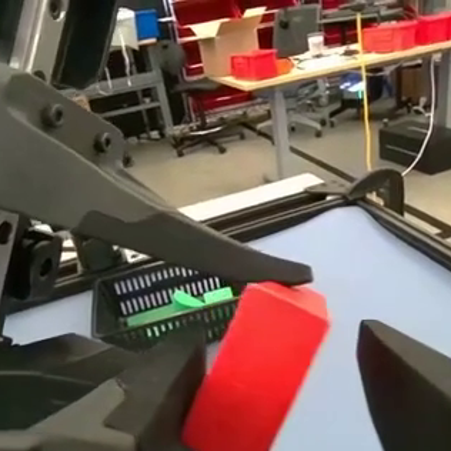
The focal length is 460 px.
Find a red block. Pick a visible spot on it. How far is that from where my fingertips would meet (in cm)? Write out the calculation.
Where the fingertips would meet: pixel (281, 338), depth ≈ 10.9 cm
Red block: pixel (281, 321), depth ≈ 8.7 cm
Forward = object depth − fingertip depth = 8.7 − 10.9 = -2.2 cm
Right of the fingertips ≈ -0.2 cm
Down from the fingertips ≈ -0.7 cm
Straight-line distance = √(forward² + right² + down²) = √((-2.2)² + (-0.2)² + (-0.7)²) = 2.3 cm
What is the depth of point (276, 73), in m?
2.275
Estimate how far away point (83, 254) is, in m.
0.573
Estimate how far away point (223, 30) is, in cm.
242.6
